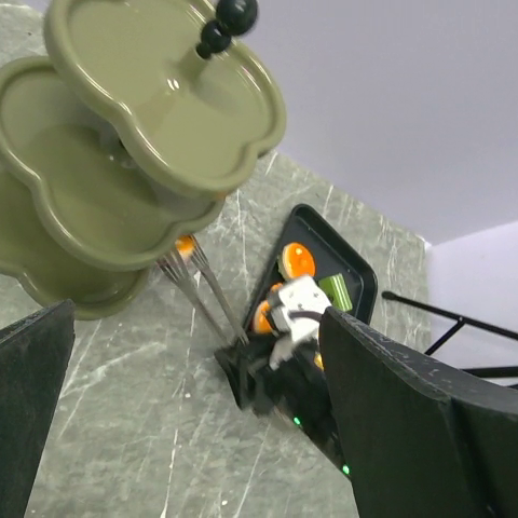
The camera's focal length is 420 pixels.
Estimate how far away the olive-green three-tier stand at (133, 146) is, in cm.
39.0
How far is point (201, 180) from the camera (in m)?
0.288
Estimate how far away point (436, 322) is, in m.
0.933
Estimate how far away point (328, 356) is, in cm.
13.4
